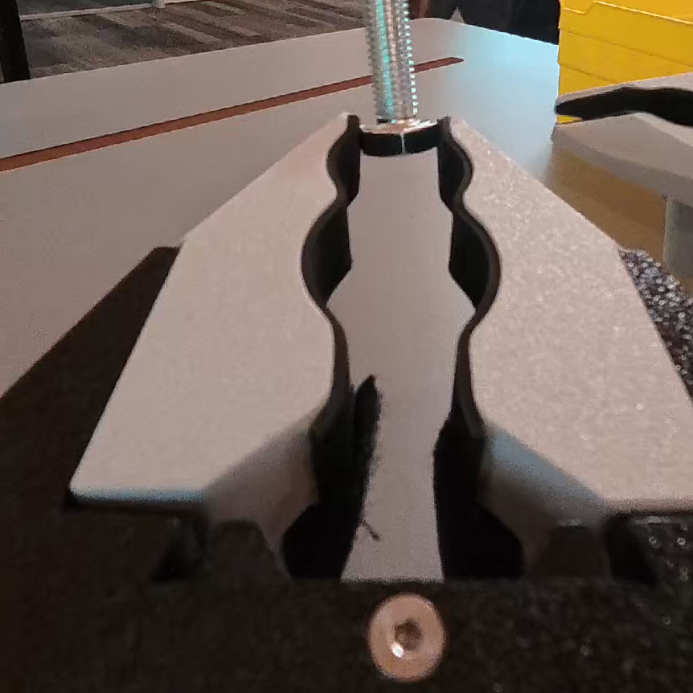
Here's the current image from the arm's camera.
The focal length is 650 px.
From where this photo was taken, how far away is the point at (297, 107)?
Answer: Roughly 495mm from the viewpoint.
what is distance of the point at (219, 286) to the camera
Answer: About 88mm.
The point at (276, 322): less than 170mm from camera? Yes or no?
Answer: Yes.
